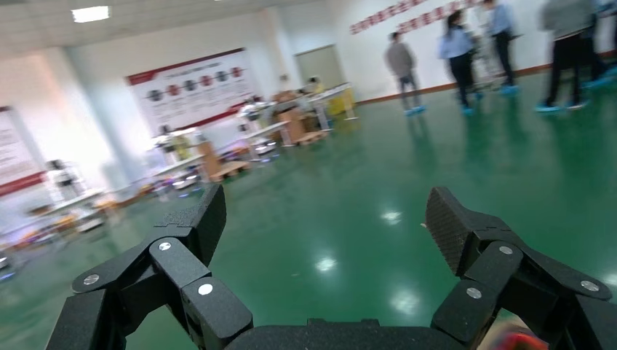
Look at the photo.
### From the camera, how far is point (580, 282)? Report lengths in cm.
9.2 centimeters

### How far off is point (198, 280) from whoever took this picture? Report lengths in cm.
9.1 centimeters

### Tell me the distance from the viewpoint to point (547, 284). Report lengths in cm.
9.6 centimeters

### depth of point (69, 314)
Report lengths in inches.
3.2 inches

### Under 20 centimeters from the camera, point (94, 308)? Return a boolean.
true

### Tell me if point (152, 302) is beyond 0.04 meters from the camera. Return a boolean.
true

